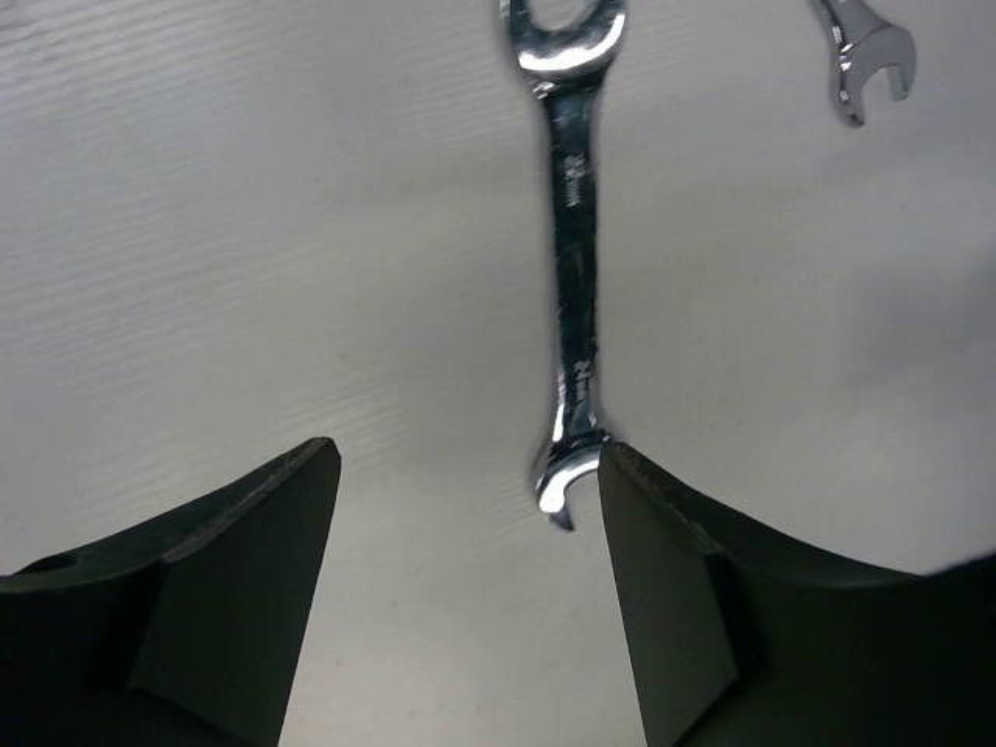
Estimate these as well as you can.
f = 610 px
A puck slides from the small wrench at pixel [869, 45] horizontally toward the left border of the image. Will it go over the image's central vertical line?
Yes

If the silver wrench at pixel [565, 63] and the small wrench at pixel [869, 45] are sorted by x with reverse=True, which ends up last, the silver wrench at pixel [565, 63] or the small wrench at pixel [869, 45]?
The silver wrench

